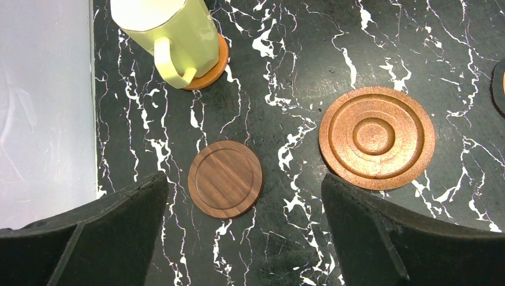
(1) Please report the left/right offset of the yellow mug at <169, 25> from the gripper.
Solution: 6.7 cm left, more or less.
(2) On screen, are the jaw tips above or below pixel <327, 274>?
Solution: The jaw tips appear above pixel <327, 274> in the shot.
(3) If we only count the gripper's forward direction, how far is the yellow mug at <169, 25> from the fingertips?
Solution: 14.5 cm along the approach axis.
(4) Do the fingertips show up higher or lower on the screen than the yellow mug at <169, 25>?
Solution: The fingertips are lower in the frame.
